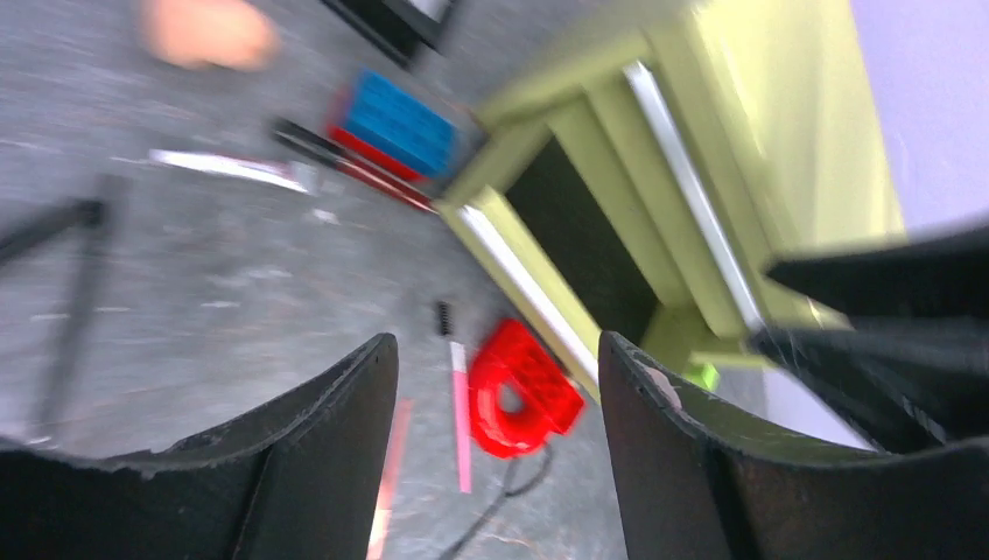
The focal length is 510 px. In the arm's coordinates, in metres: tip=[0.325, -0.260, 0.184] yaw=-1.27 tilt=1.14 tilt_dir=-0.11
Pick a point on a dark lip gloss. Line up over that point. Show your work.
Dark lip gloss: at (289, 134)
Where the gripper would land: (296, 340)
Offset right in the image ≈ -0.013 m
Offset up in the image ≈ 0.111 m
Image right, in the arm's axes = (cos(yaw), sin(yaw)) = (cos(-1.27), sin(-1.27)) = (0.296, -0.955)
Image up, in the arm's axes = (-sin(yaw), cos(yaw)) = (0.955, 0.296)
Move = offset right × image right + offset up × image up = -0.013 × (0.296, -0.955) + 0.111 × (0.955, 0.296) = (0.102, 0.045) m
Goal = tip + move = (0.325, -0.260) + (0.102, 0.045) = (0.427, -0.215) m
Length of the move = √(0.102² + 0.045²) = 0.111 m
Lined up before the move (within 0.02 m)? 0.111 ≥ 0.02, so no
